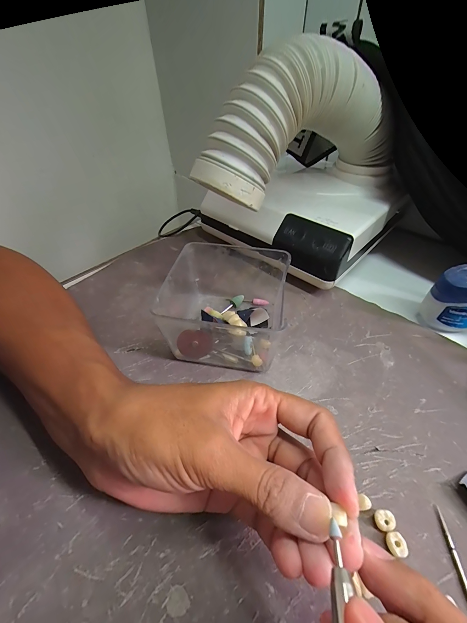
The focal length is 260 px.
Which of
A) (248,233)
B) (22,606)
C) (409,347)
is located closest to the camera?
(22,606)

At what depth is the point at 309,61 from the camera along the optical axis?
0.185 m

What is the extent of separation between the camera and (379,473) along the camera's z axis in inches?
6.58

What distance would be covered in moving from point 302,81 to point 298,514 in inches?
10.25

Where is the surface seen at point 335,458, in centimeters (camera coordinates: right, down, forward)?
(4.5, 6.6, 11.8)

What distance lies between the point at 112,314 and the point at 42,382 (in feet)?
0.393

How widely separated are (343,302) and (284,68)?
0.657 ft

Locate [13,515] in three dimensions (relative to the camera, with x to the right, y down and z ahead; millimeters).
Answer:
(-128, 118, 153)

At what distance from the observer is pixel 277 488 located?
0.359 feet

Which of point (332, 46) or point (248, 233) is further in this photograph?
point (248, 233)

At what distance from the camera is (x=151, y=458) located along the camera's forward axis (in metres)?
0.112

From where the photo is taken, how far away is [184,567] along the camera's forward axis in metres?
0.138

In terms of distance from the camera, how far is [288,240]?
271mm

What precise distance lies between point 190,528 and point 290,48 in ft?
1.031

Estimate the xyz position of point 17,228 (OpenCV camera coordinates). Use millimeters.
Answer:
(-326, -125, 397)

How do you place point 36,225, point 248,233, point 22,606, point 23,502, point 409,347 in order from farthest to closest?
point 36,225 → point 248,233 → point 409,347 → point 23,502 → point 22,606

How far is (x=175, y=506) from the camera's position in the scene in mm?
140

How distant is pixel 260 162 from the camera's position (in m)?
0.197

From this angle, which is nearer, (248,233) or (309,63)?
(309,63)

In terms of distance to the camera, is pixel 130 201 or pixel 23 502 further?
pixel 130 201

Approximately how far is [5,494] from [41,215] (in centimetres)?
36.0

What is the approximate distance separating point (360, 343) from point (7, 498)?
0.277m

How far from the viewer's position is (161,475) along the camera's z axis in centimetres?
11.3
